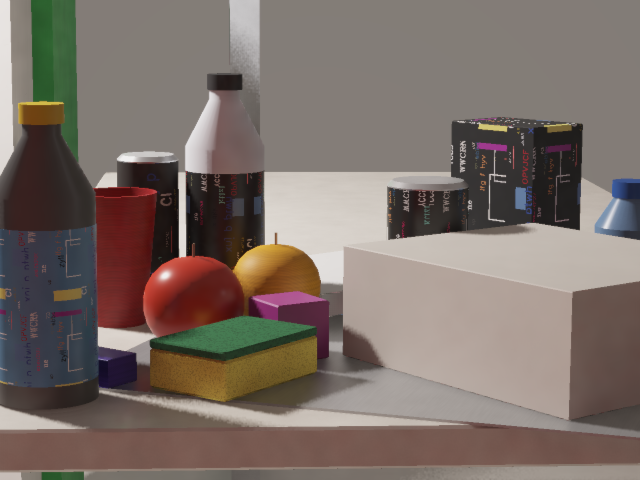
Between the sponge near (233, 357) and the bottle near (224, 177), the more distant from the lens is the bottle.
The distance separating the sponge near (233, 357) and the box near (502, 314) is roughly 0.2 m.
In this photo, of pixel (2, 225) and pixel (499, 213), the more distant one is pixel (499, 213).
